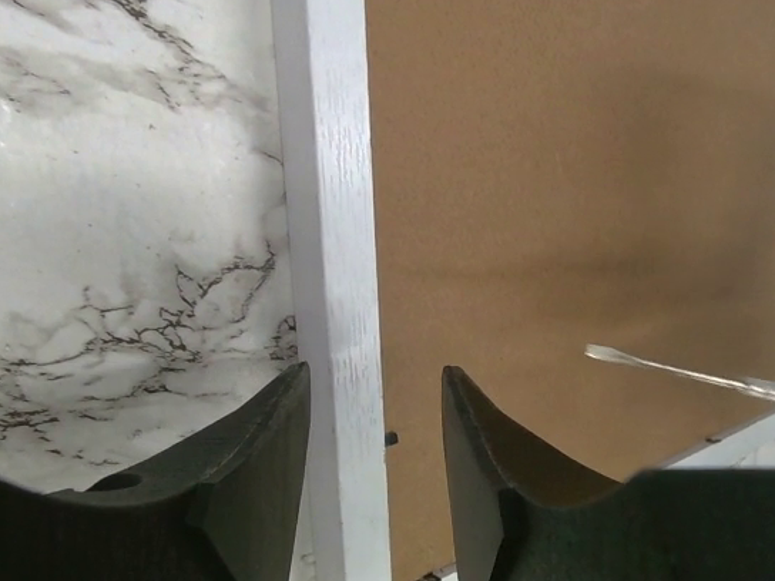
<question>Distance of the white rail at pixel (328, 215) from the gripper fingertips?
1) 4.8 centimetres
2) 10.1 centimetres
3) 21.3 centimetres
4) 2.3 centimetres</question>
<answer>1) 4.8 centimetres</answer>
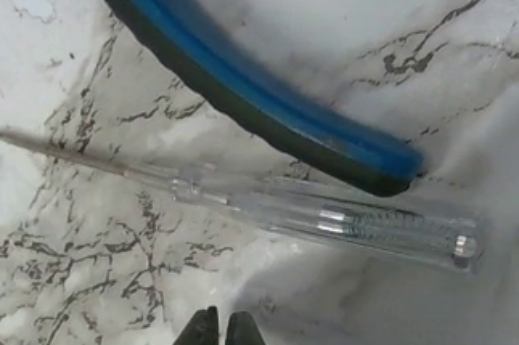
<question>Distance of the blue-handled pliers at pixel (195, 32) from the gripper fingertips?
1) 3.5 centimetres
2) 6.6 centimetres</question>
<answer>2) 6.6 centimetres</answer>
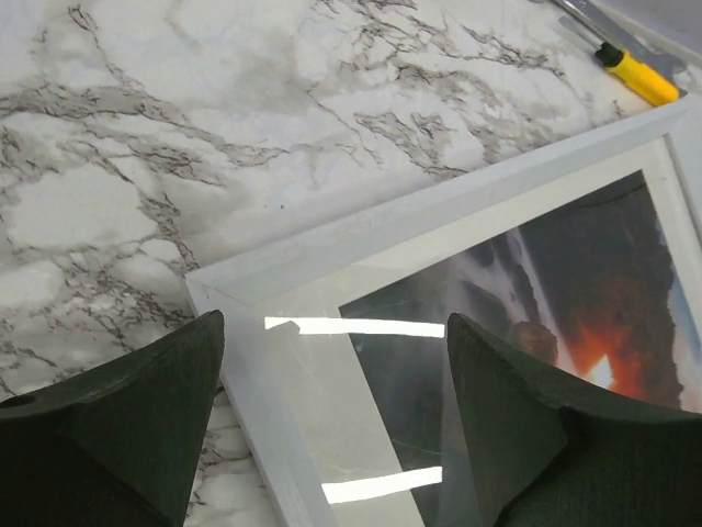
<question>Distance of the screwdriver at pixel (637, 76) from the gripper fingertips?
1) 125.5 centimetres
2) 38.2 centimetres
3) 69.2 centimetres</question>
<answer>2) 38.2 centimetres</answer>
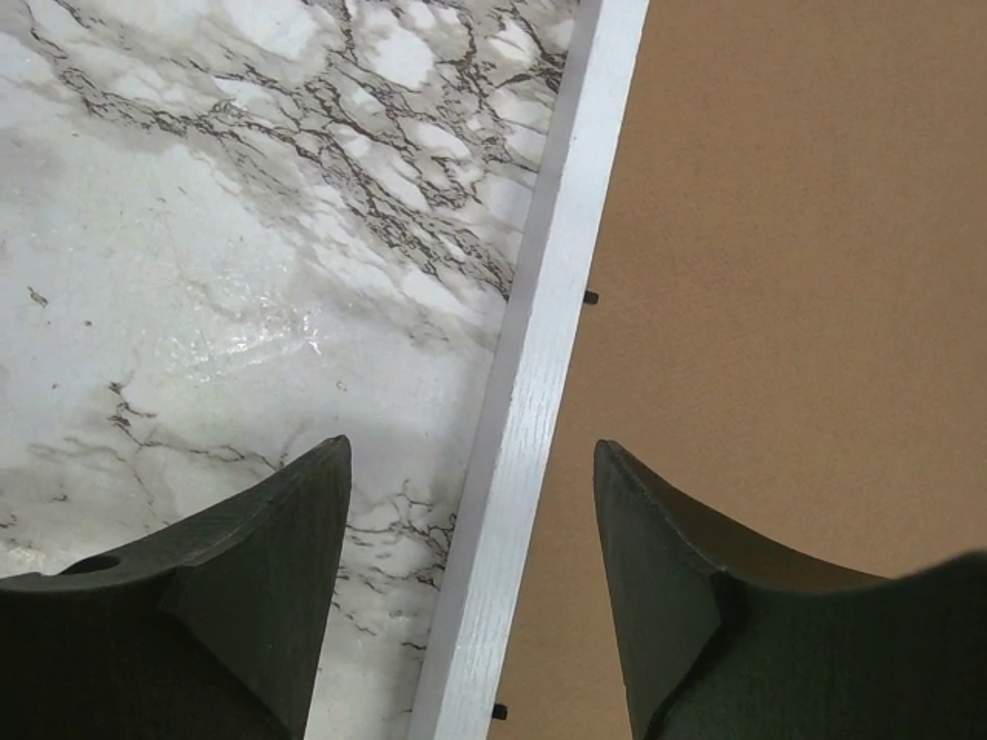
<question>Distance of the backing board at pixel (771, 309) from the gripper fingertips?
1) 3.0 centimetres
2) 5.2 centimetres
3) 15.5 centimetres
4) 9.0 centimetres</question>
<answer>3) 15.5 centimetres</answer>
